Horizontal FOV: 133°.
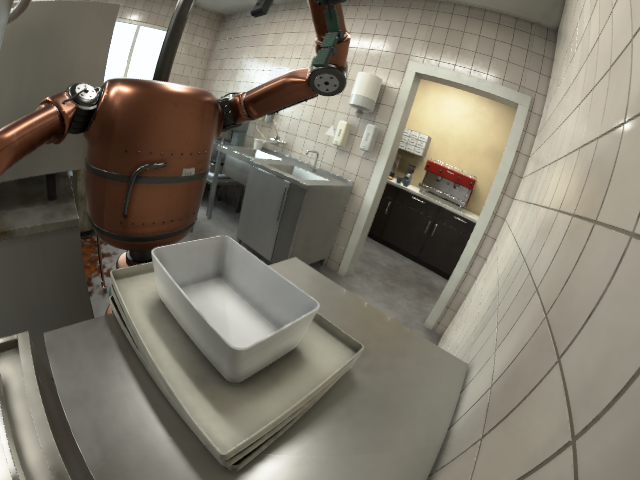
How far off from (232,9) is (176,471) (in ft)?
15.966

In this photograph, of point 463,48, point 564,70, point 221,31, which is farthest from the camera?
point 221,31

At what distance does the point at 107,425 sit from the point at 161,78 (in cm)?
83.4

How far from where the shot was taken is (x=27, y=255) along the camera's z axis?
584 millimetres

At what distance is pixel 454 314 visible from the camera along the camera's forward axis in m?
2.149

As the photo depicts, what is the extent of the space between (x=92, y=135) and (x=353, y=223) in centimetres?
230.7

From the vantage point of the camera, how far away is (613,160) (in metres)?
0.246

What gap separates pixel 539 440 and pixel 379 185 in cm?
236.3

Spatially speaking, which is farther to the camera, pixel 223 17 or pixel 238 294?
pixel 223 17

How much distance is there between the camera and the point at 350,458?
372mm

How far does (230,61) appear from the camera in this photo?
331.6 centimetres

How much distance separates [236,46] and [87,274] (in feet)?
11.633

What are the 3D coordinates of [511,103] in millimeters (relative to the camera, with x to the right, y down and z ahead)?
(1517, -1081, 1624)

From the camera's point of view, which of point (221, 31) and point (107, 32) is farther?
point (221, 31)

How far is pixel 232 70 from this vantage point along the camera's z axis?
3.313m

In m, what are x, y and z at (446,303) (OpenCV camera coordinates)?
(1.094, 0.549, 2.169)

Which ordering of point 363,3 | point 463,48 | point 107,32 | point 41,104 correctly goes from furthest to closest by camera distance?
1. point 363,3
2. point 463,48
3. point 107,32
4. point 41,104

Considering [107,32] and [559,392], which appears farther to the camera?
[107,32]

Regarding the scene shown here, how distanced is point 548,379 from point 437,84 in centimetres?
445.7

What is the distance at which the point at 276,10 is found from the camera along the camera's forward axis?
270.0cm

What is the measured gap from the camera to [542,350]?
29.2cm

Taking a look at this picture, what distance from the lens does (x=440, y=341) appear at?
207.1 centimetres

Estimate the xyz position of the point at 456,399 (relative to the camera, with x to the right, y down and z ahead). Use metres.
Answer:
(0.339, 0.396, 0.546)
